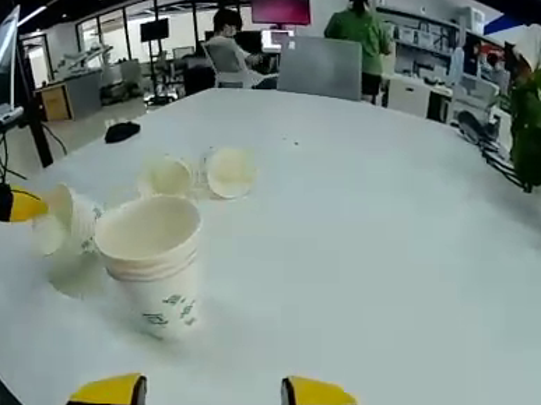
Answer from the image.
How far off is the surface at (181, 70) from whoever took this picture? 473.5cm
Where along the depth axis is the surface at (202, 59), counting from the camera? 412.8cm
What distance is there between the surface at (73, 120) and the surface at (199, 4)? 334.9cm
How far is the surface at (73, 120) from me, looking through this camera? 389.0cm
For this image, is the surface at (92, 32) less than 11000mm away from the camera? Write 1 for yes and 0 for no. 1
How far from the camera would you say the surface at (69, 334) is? 20.2cm
